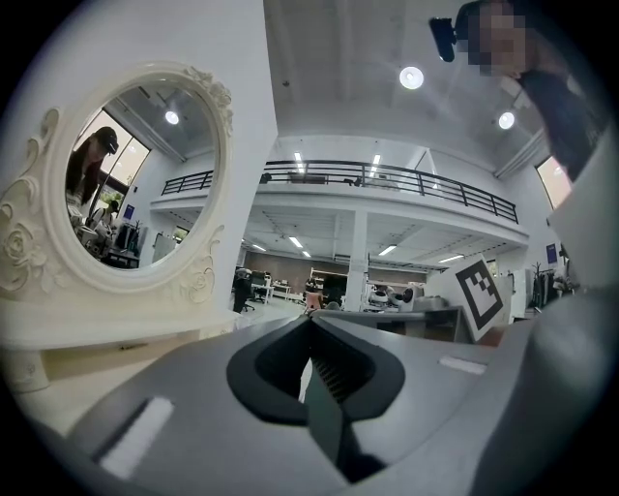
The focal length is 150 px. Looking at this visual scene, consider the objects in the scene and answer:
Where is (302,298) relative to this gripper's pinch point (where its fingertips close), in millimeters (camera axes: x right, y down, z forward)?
(-264, 2010, 5405)

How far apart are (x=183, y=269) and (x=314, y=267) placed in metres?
5.29

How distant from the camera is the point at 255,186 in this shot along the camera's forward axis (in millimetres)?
818

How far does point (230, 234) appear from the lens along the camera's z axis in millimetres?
630

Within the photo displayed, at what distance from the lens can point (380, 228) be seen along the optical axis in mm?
3513

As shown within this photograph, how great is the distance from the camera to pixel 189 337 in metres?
0.33

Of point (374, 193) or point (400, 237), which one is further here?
point (400, 237)

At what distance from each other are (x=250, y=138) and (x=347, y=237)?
3.81m

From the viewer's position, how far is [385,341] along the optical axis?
65mm

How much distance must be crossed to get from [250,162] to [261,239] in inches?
181.59

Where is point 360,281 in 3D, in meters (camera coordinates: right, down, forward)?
(0.831, 0.569, 2.247)

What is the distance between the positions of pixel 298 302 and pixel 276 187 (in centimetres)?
444.9

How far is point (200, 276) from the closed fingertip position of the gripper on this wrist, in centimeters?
50.6

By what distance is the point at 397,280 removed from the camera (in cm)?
487.5

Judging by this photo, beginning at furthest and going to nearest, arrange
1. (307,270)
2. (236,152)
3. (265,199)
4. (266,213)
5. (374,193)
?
(307,270)
(266,213)
(265,199)
(374,193)
(236,152)

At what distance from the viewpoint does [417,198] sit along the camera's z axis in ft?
7.97

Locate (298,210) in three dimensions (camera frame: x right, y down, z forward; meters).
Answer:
(-0.222, -0.758, 3.053)

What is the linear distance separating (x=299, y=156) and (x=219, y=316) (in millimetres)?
5109

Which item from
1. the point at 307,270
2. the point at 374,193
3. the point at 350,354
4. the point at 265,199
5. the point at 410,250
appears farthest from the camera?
the point at 307,270

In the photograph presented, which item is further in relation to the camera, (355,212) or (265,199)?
(265,199)

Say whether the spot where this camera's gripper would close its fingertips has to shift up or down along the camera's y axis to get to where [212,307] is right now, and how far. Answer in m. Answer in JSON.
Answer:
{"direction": "down", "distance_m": 0.191}

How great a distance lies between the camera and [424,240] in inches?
141.61

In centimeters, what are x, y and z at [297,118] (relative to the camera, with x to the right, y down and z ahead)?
(-30.0, -337.6, 313.2)

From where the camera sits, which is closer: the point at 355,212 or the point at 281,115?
the point at 355,212

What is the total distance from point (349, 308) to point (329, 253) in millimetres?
3070

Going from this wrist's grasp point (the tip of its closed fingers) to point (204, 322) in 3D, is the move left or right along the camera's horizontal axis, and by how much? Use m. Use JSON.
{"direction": "left", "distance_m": 0.303}

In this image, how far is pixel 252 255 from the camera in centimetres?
555.6
